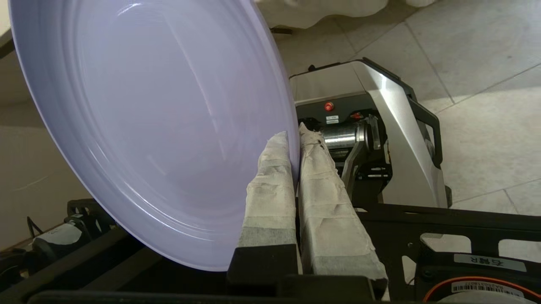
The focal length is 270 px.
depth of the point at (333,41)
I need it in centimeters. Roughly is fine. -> The point at (333,41) sits about 104cm away.
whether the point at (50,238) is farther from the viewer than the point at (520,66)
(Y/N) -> N
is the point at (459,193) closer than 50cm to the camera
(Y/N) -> N
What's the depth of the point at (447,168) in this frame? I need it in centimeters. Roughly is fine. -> Around 100cm.
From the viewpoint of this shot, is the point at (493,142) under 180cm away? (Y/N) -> Y
